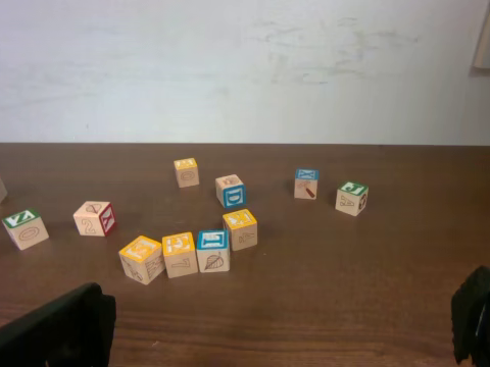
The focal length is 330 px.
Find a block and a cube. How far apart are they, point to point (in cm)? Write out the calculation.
Block: at (142, 260), depth ≈ 31.0 cm
Cube: at (240, 222), depth ≈ 36.1 cm
Gap across the image ≈ 9.3 cm
Depth gap = 36.1 - 31.0 = 5.1 cm
Total distance = sqrt(gap across the image^2 + depth gap^2) = sqrt(9.3^2 + 5.1^2) = 10.6 cm
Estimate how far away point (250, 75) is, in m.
0.567
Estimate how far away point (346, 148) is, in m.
0.606
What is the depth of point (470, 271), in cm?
33.7
